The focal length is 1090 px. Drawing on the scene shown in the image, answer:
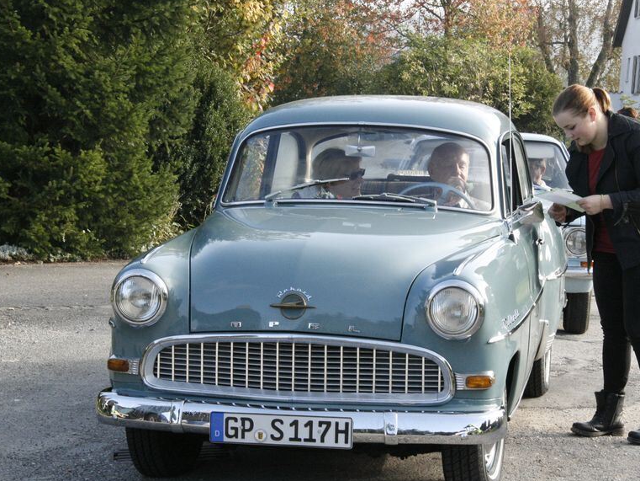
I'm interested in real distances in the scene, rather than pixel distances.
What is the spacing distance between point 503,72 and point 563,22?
28524 mm

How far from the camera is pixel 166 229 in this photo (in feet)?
46.4

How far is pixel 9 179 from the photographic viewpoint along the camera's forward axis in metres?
12.2

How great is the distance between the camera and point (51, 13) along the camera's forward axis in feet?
38.3

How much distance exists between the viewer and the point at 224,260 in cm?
505

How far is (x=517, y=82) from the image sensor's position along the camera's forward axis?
2790 centimetres

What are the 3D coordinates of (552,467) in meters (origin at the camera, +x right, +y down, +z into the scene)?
(1.19, 1.15, 5.55)

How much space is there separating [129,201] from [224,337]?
8129 millimetres

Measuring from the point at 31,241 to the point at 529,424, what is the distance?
732cm

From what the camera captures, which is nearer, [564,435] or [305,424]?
[305,424]

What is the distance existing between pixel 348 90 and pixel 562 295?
92.4 feet

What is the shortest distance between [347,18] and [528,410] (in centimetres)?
3041

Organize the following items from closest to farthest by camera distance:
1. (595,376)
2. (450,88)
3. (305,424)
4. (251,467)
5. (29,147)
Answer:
(305,424)
(251,467)
(595,376)
(29,147)
(450,88)

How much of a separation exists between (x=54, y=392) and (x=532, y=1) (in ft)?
142

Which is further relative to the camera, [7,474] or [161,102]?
[161,102]

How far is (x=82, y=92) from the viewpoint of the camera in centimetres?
1196

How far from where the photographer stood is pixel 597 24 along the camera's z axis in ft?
176

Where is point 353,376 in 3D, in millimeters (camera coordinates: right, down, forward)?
(143, 580, 4655)

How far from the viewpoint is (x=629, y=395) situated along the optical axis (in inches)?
285

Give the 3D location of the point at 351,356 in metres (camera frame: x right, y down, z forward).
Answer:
(0.13, 0.49, 4.66)

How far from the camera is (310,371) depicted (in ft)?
15.3

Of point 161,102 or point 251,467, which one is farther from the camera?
point 161,102

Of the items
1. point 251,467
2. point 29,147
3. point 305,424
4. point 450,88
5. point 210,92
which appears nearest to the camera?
point 305,424
